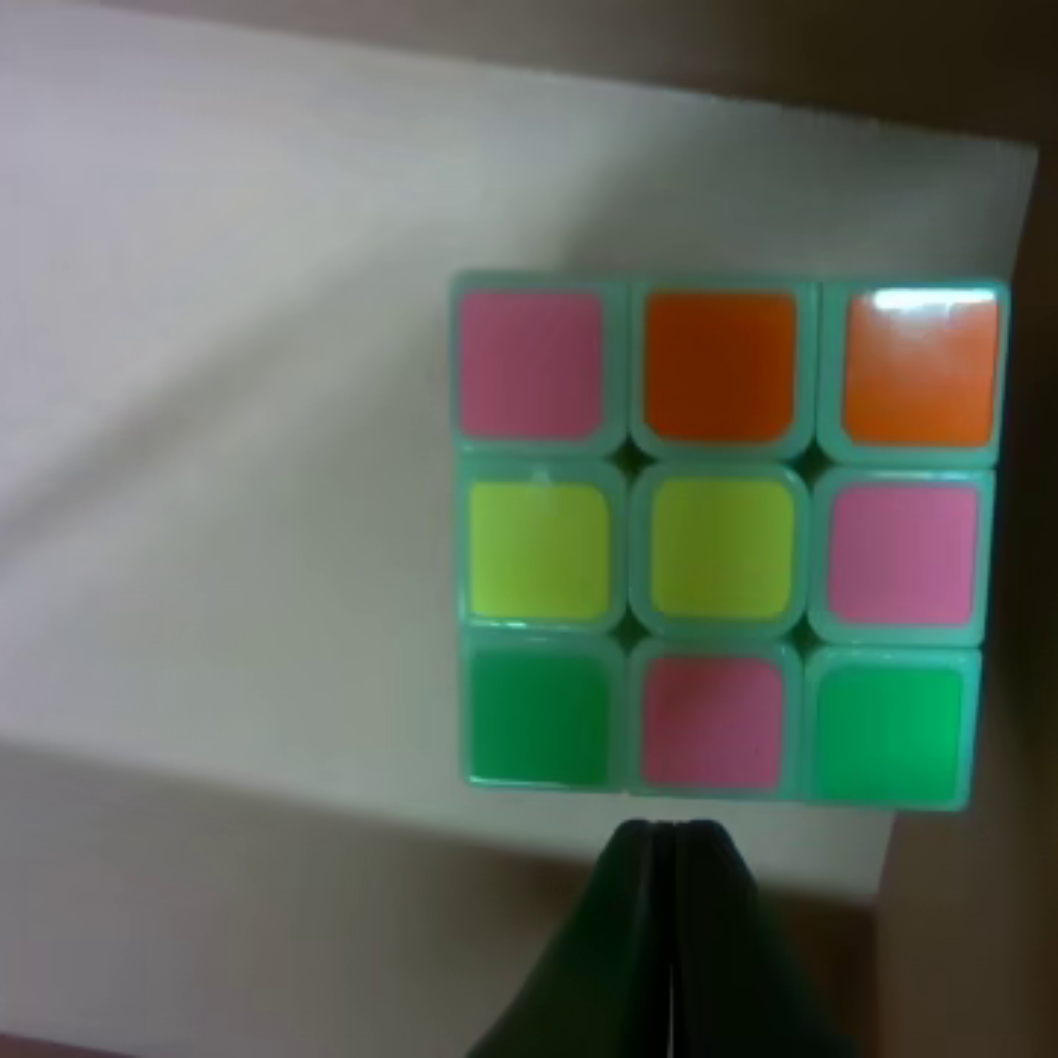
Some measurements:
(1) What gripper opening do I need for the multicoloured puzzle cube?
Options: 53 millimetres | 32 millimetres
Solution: 53 millimetres
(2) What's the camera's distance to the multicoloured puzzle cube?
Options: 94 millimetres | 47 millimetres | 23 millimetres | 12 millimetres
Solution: 94 millimetres
